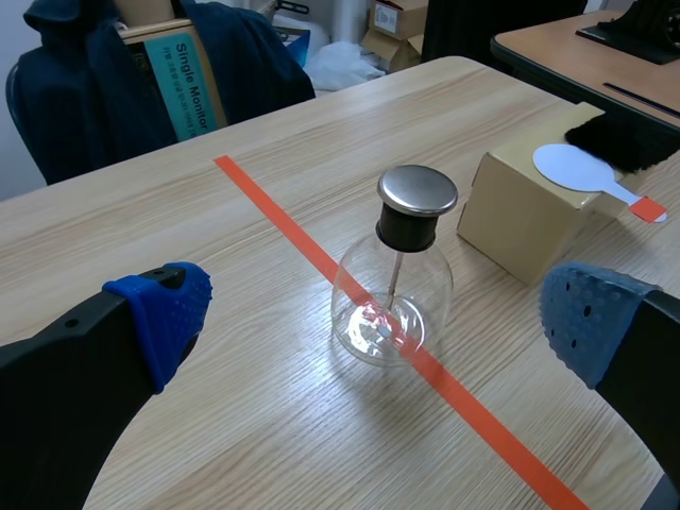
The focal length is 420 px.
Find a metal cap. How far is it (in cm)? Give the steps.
Location: (417, 190)
Edge pixels: (379, 186), (457, 196)
Apparent size = √((457 - 379)² + (196 - 186)²) = 79 px
True size ≈ 4.7 cm
Depth = focal length · true size / apparent size = 420 · 4.7 / 79 = 25.0 cm
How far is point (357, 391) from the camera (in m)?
0.327
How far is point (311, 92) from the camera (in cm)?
75.7
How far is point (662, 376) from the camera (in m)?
0.077
